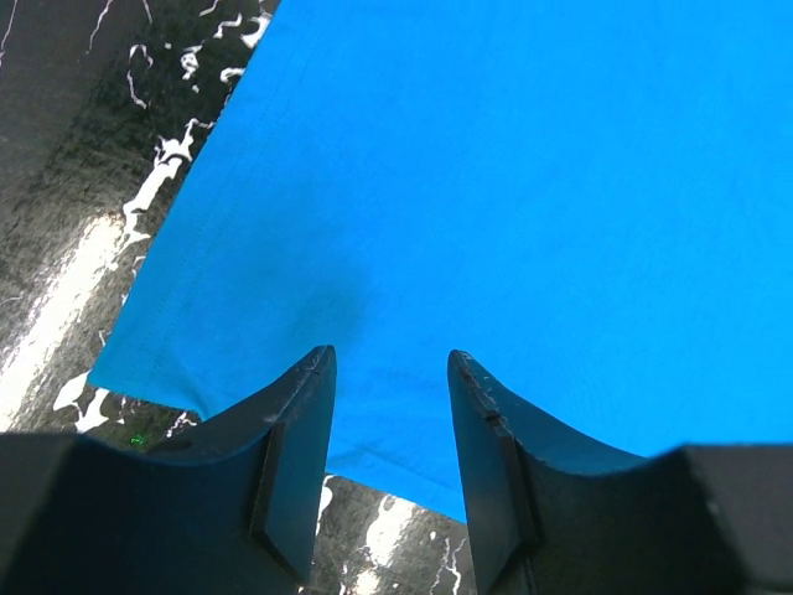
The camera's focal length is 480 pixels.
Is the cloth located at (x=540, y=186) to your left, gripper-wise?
no

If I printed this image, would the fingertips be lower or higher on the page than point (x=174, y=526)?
higher

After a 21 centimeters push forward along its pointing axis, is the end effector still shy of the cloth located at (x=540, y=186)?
no

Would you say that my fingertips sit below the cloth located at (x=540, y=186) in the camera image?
yes

